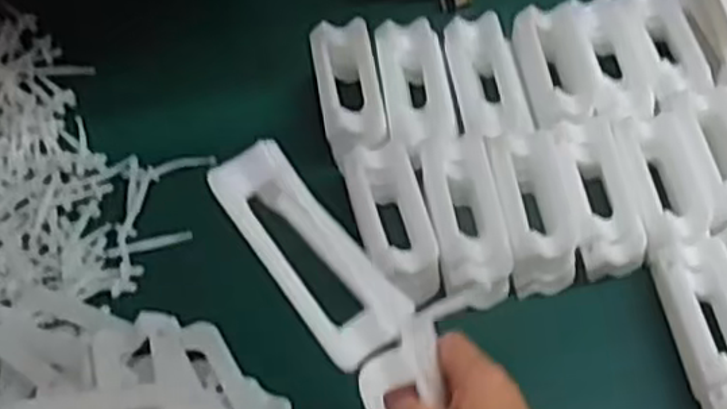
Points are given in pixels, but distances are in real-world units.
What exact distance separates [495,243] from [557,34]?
235 millimetres

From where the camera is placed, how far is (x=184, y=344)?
0.644 m

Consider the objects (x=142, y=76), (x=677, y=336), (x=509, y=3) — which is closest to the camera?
(x=677, y=336)

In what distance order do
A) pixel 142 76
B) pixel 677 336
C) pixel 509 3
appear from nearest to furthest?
pixel 677 336 → pixel 509 3 → pixel 142 76

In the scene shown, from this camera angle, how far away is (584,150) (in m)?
0.706

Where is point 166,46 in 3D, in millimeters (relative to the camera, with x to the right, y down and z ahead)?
(-203, -166, 976)

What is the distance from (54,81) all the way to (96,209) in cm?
14.8

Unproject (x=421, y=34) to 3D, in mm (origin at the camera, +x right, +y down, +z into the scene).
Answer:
(54, -151, 783)

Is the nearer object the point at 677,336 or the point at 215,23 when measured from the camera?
the point at 677,336

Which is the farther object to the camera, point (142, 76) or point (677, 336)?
point (142, 76)

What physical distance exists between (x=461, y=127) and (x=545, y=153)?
88 millimetres

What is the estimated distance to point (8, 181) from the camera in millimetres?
773

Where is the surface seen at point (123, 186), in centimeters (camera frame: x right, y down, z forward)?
(-19.7, -1.4, 77.6)

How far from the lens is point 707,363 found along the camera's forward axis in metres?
0.589

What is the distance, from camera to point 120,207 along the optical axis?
76.5 centimetres

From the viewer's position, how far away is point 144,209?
762 millimetres

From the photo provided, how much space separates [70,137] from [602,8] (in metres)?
0.486

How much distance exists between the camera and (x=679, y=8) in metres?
0.774

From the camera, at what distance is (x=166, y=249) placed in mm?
741

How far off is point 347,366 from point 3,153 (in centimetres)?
47.8

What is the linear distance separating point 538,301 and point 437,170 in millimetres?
134

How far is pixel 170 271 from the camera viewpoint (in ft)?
2.389
